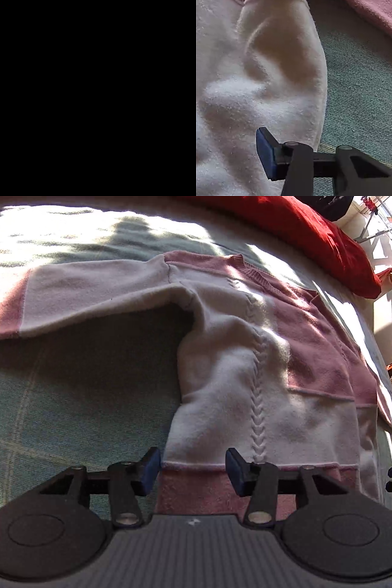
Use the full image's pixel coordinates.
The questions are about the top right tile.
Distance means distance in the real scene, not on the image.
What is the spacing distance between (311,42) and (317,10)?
0.053m

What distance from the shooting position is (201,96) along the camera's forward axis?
21.1 centimetres

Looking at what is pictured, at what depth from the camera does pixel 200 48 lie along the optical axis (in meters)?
0.219

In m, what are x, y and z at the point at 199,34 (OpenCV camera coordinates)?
(-0.092, -0.062, 0.222)

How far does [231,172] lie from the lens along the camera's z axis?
201 millimetres

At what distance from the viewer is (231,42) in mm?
223

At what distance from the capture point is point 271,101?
8.49 inches

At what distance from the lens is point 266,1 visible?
0.708 ft

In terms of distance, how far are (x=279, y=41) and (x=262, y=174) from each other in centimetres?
11.8

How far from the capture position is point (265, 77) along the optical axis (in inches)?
8.63

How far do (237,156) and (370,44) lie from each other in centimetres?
17.1

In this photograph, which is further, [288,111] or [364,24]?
[364,24]

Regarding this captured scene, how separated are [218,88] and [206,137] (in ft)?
0.151

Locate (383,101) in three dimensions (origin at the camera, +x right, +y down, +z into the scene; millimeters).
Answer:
(90, 5, 233)

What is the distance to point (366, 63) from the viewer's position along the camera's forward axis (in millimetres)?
240

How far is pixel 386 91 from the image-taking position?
0.236 m

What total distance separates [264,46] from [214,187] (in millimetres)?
135

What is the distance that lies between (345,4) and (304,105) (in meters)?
0.124

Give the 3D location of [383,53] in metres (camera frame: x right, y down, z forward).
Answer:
(0.097, -0.043, 0.244)

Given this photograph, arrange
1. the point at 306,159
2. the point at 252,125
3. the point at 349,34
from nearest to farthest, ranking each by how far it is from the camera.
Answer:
the point at 306,159 → the point at 252,125 → the point at 349,34

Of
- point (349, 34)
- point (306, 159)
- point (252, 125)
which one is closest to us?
point (306, 159)
